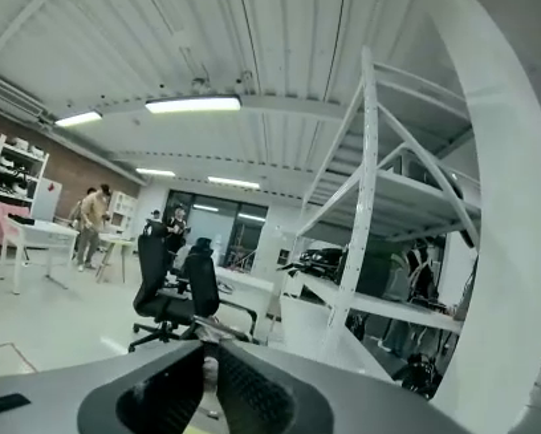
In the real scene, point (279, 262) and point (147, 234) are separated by 3.71 meters, point to point.
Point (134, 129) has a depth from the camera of 3.25 meters.
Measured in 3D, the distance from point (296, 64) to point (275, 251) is 3.83 meters.
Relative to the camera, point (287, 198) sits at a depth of 5.02 meters.
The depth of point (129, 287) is 2.60 meters.
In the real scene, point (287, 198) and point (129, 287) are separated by 3.94 meters, point to point.
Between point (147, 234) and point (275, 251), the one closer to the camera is point (147, 234).
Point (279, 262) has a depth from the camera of 4.83 meters.
